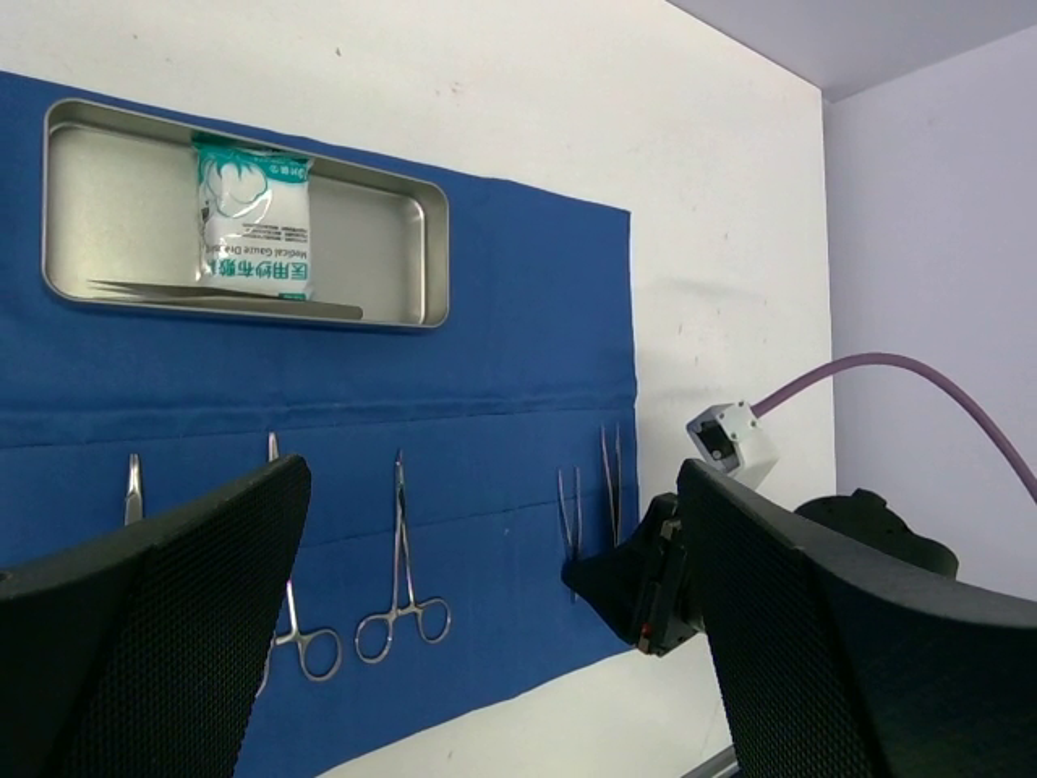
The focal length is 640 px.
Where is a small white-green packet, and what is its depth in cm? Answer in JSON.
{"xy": [253, 193], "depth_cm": 31.5}
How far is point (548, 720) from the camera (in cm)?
46.2
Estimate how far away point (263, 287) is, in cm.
32.5
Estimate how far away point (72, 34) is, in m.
0.29
